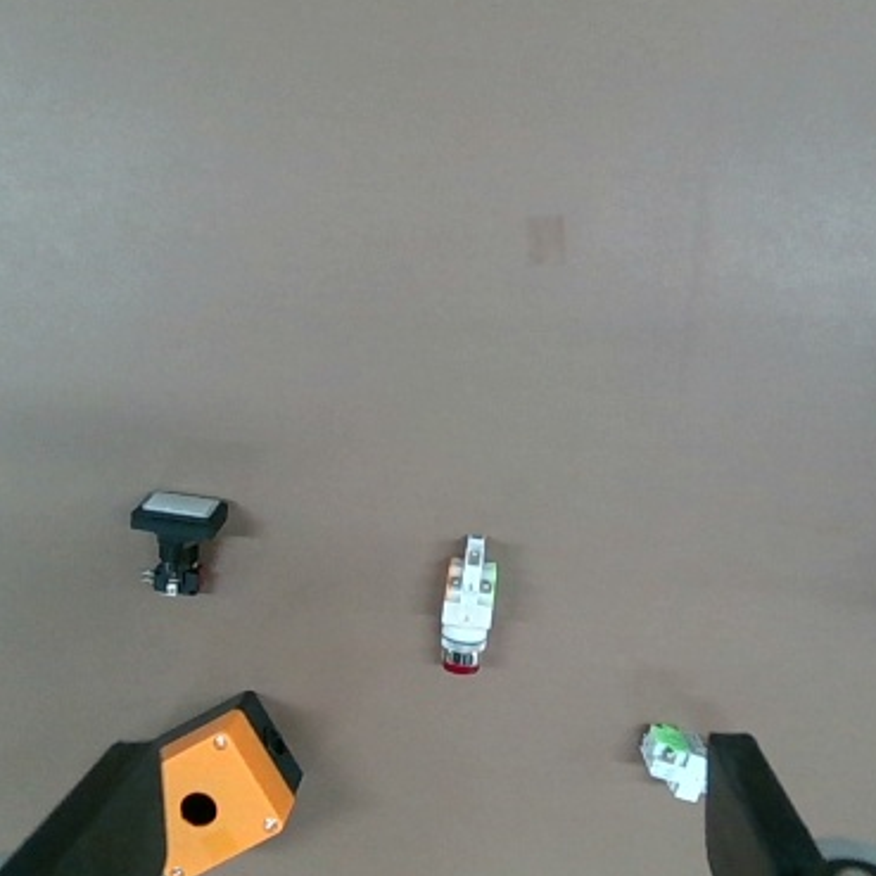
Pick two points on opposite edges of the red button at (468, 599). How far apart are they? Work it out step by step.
Real span ≈ 8.6 cm
Opposite edges: (459, 673), (478, 534)
Span in the image = √((478 - 459)² + (673 - 534)²) = 140 px
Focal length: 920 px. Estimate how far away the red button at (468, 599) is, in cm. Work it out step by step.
Distance = focal length × real span / span in the image = 920 × 8.6 / 140 = 56.5 cm
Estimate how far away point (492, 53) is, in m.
0.557
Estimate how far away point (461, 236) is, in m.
0.569
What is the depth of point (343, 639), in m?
0.598
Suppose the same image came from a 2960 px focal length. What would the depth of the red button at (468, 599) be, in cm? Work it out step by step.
Distance = focal length × real span / span in the image = 2960 × 8.6 / 140 = 181.8 cm
